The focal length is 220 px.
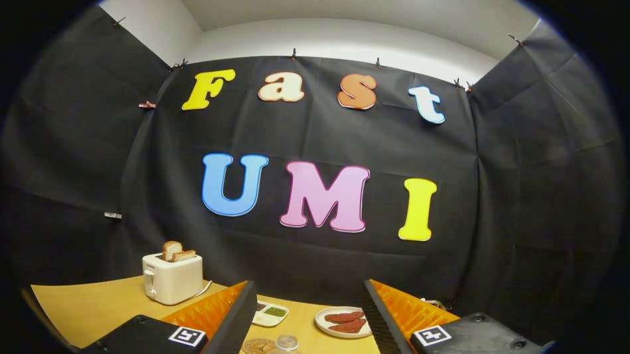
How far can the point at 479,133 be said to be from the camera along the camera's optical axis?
2.997 feet

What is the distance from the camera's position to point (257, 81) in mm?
1066

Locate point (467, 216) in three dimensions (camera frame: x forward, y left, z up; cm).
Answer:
(82.1, -70.8, -19.4)

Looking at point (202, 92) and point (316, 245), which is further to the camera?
point (202, 92)

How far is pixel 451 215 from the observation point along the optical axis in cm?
82.7

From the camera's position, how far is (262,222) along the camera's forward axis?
2.807 ft

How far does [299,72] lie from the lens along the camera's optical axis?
3.517ft

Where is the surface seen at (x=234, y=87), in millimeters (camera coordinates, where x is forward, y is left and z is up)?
(1063, 445, 580)

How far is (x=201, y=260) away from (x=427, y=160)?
1037 mm

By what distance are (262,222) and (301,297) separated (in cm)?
39.5

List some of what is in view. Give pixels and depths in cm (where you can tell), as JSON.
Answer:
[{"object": "white plate", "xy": [323, 323], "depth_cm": 48.5}, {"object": "white toaster", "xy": [172, 277], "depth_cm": 46.9}, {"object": "table", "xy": [81, 309]}, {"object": "small white dish", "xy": [271, 313], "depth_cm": 50.6}, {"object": "bottle", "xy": [288, 344]}, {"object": "coaster", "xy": [258, 348], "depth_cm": 31.9}]

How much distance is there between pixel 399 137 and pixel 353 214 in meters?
0.46

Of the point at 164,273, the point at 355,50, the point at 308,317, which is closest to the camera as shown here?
the point at 164,273

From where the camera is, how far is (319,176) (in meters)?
0.90

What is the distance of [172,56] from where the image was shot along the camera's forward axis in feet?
4.20

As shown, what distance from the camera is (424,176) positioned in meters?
0.88

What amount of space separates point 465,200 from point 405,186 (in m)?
0.33

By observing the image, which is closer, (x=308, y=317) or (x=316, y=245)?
(x=308, y=317)
